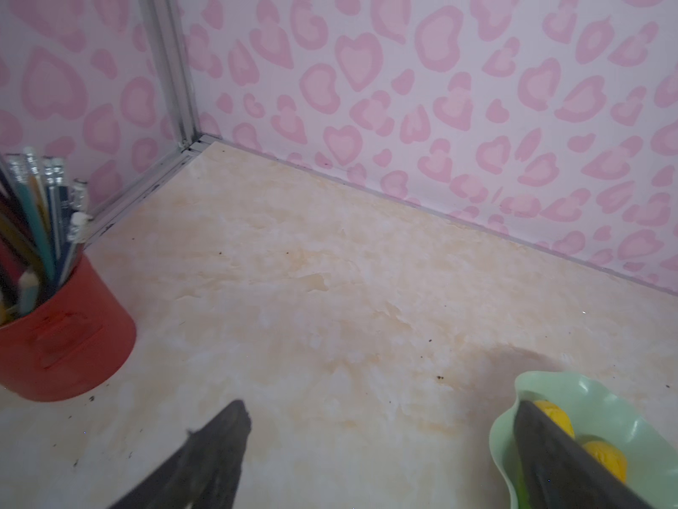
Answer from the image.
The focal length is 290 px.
hand lateral shift for the pale green fruit bowl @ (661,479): Right 293 mm.
fingertips to the pale green fruit bowl along approach axis: 100 mm.
